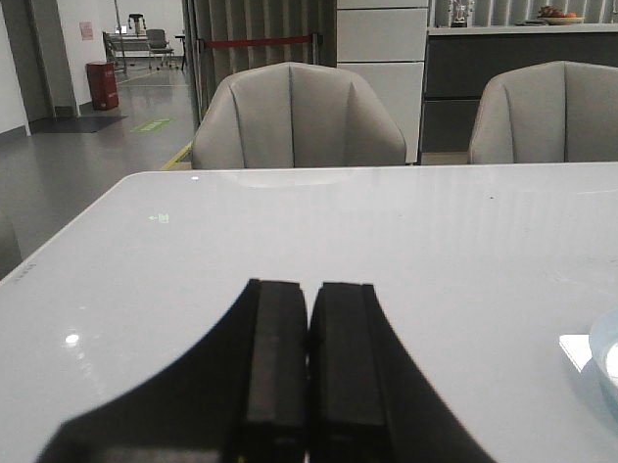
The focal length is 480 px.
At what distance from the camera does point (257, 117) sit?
112.7 centimetres

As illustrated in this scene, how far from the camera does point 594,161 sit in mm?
1040

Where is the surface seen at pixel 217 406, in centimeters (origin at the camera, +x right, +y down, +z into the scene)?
(-1.3, 2.5, 7.1)

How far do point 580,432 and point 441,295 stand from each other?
0.599 feet

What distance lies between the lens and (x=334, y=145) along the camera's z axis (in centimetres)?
114.3

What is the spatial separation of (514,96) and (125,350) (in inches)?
37.41

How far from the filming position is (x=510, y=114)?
3.400ft

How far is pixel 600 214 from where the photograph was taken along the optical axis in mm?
671

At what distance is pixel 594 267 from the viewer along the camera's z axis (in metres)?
0.531

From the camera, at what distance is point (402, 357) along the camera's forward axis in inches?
3.48

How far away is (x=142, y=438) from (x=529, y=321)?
17.48 inches

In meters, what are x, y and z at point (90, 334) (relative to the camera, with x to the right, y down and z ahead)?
(-0.201, 0.094, 0.451)

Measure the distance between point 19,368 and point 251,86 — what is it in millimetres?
851

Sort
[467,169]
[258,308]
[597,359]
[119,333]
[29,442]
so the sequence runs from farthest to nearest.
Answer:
[467,169] → [119,333] → [597,359] → [29,442] → [258,308]

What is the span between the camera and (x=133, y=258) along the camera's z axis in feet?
1.941

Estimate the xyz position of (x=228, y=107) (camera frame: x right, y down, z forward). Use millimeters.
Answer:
(-186, -288, 1102)

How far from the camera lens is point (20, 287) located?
0.537 meters

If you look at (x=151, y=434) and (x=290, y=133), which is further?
(x=290, y=133)

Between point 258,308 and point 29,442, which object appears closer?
point 258,308

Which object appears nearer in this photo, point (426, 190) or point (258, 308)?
point (258, 308)

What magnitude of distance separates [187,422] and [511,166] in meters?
0.927

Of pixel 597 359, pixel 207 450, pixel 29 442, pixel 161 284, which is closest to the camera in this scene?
pixel 207 450

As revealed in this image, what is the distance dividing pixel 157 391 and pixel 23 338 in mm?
450
